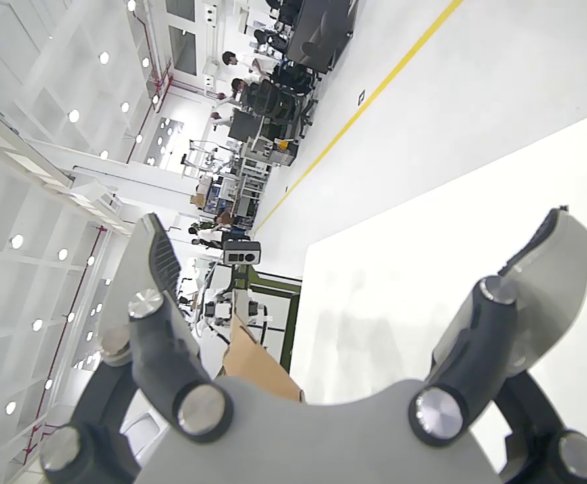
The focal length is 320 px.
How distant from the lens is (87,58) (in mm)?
5165

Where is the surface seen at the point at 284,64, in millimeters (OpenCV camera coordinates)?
(-121, -2017, 3366)

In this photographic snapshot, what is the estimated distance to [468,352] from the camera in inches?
2.54

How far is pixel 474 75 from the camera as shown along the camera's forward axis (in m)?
1.171

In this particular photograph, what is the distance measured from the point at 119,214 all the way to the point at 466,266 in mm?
7090

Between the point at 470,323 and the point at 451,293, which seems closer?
the point at 470,323

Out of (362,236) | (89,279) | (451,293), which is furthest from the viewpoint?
(89,279)

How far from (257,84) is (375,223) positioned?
3314mm

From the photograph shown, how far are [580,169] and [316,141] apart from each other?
3135 mm

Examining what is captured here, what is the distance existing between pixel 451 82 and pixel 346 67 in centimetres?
177.3

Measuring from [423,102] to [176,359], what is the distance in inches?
69.75

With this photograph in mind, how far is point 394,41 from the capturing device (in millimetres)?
1919

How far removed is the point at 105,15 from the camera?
5.156 meters

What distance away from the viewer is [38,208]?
5359 millimetres

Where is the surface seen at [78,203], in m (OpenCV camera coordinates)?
(-3.646, -0.658, 5.671)

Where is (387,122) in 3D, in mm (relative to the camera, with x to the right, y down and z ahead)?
(591, -748, 1840)

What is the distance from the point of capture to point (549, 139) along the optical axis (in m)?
0.272

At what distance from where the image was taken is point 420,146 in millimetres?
1471

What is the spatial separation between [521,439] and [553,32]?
1.365 meters

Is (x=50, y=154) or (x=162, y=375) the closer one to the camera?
(x=162, y=375)

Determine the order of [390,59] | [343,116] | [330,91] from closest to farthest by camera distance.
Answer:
[390,59], [343,116], [330,91]

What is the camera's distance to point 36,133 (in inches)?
183.87

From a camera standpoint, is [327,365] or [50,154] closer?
[327,365]
